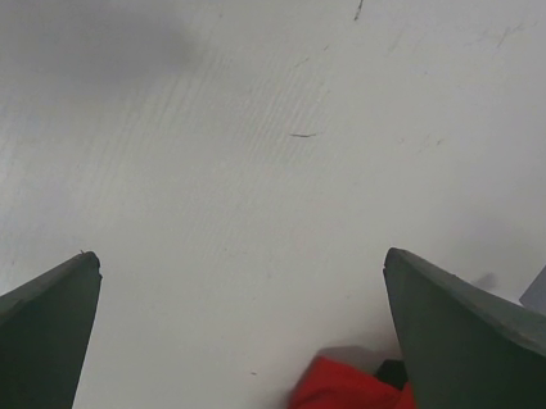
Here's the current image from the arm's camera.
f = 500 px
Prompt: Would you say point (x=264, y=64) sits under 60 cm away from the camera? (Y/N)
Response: Y

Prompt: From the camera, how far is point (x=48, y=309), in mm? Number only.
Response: 109

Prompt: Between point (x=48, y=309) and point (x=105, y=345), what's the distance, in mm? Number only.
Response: 185

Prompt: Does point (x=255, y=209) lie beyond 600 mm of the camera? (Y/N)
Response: N

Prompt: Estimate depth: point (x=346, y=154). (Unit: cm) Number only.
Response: 28.5

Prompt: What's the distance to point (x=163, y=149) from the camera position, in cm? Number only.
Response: 23.7

